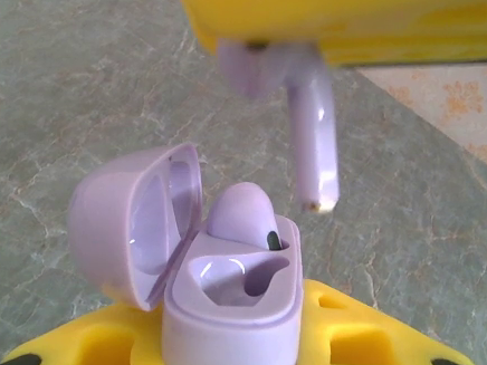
Q1. Do you know how wide the seated earbud seen at column 241, row 217 is, in metres? Just the number.
A1. 0.012

Q2. the depth at the lavender charging case seen at column 142, row 245, in metres? Just the number.
A2. 0.068

Q3. Could you estimate how far the seated earbud seen at column 241, row 217 is from the camera, in metres? Just the number.
A3. 0.078

Q4. Estimate the distance that separates the lavender charging case seen at column 142, row 245 and the seated earbud seen at column 241, row 217. (Unit: metres) Just the number.
A4. 0.019

